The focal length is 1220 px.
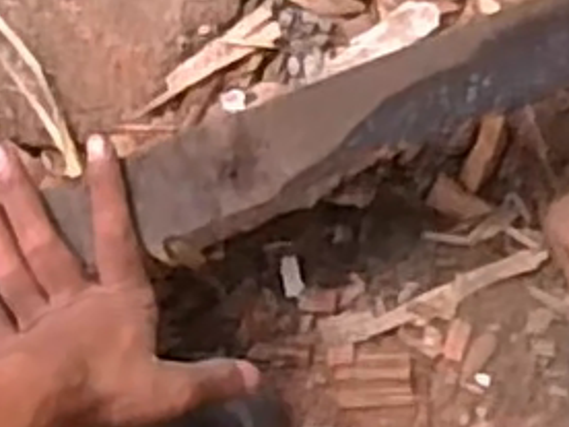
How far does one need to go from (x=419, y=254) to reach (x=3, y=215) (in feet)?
0.785

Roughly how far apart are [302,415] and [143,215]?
0.192 m

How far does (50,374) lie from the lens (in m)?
0.484

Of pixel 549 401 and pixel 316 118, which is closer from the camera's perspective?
pixel 316 118

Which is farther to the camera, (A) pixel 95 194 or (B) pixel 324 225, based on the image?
(B) pixel 324 225

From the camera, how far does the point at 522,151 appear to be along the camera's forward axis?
2.223ft

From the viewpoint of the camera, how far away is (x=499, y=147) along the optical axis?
0.678 metres

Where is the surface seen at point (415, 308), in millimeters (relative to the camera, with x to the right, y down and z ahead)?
(72, 53, 689)

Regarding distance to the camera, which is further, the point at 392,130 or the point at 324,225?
the point at 324,225

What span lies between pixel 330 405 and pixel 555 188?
0.570 ft

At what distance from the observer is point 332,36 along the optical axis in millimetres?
681

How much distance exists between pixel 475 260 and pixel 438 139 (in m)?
0.070

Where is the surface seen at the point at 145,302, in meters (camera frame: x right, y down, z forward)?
(-0.064, 0.041, 0.561)

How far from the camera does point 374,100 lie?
0.558 m

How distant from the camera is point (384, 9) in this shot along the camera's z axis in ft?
2.214

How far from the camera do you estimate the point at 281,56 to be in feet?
2.241

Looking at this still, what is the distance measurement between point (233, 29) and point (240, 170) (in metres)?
0.134

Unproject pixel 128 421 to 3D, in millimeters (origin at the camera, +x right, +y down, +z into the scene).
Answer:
(-67, 90, 520)

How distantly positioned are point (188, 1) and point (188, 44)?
2.4 cm

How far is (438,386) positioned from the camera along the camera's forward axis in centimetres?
69.1

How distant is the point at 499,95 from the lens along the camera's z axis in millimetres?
545
